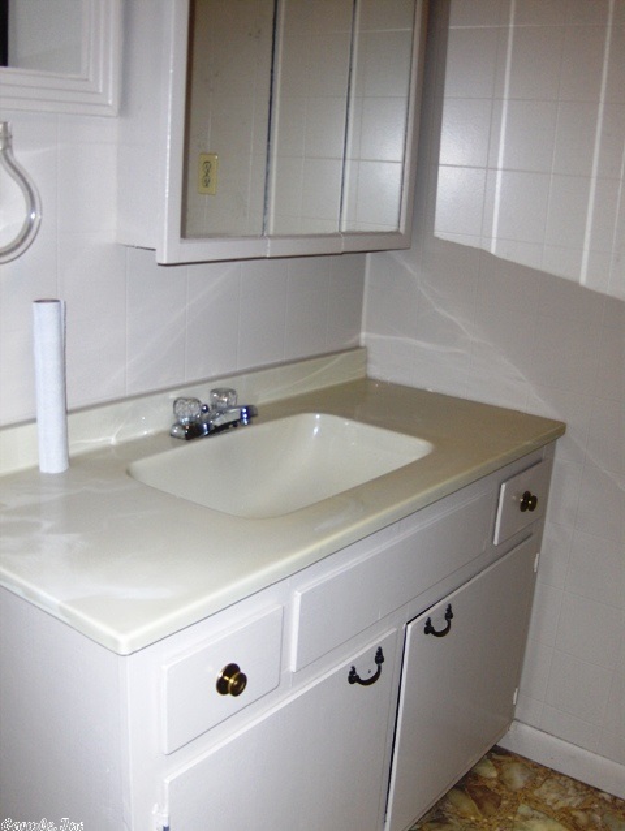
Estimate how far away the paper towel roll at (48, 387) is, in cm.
134.6
